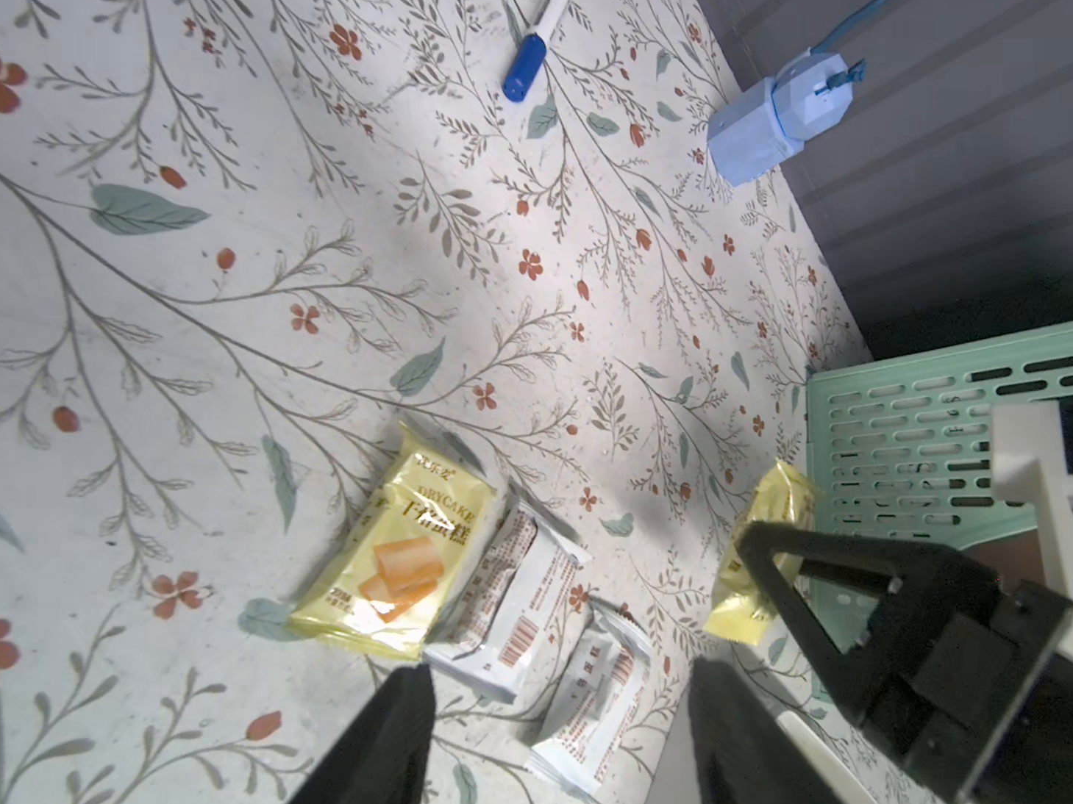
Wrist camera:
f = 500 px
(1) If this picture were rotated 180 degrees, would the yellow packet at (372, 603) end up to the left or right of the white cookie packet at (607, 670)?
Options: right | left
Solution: right
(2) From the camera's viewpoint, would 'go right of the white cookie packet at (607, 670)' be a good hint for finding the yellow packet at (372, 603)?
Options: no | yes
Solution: no
